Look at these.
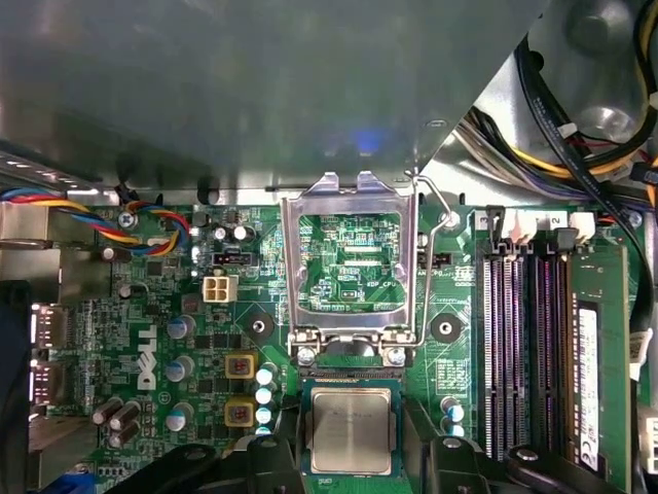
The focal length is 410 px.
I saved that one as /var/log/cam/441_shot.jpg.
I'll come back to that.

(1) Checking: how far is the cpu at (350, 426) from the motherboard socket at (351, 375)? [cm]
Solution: 1.9
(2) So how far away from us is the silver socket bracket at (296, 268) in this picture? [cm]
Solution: 16.0
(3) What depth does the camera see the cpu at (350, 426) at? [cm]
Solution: 15.1
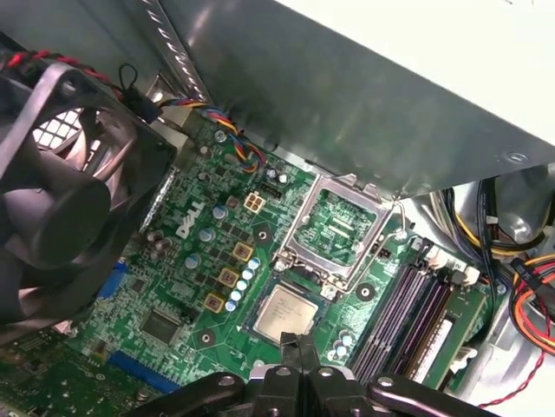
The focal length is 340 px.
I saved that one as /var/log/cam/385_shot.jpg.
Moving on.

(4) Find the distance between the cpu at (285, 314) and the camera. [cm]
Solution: 21.3
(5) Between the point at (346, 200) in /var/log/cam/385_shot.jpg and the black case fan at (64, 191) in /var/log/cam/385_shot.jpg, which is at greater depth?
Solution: point at (346, 200) in /var/log/cam/385_shot.jpg
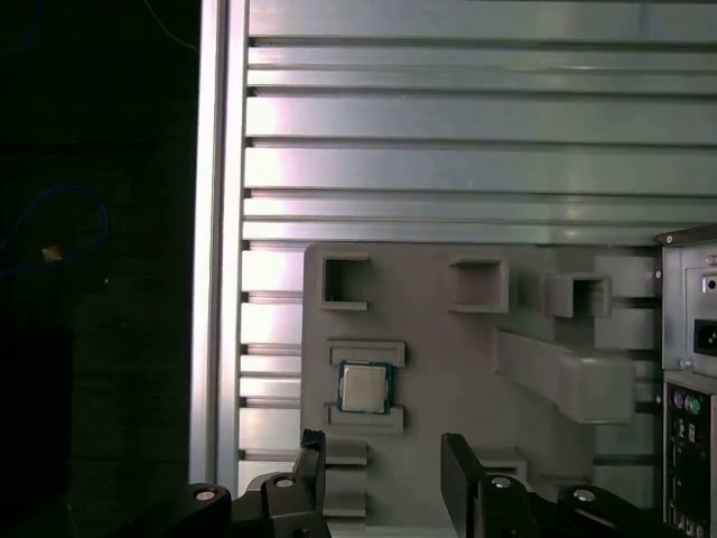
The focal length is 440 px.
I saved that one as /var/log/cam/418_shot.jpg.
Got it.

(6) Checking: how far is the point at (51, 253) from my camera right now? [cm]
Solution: 119.6
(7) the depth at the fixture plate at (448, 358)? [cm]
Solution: 32.9
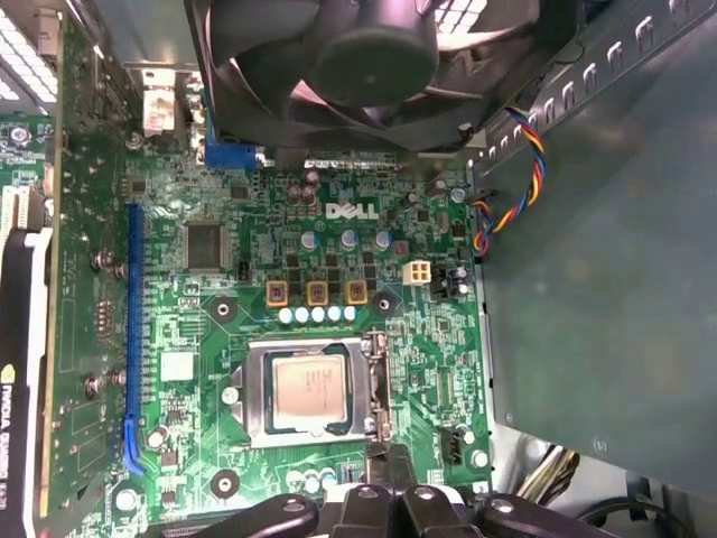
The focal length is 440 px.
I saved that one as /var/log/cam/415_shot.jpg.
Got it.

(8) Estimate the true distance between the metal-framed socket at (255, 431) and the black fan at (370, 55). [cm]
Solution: 15.6
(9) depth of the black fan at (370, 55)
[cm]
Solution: 11.5
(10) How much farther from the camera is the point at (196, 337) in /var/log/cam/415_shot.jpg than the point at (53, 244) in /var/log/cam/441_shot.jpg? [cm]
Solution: 5.1
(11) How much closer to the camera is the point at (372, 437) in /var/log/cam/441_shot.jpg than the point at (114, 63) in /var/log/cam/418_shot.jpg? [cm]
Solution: 105.3
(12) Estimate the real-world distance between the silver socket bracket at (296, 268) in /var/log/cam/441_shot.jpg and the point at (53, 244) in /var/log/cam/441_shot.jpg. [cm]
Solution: 8.9
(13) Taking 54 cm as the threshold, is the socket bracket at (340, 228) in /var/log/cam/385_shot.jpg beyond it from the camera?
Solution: No.
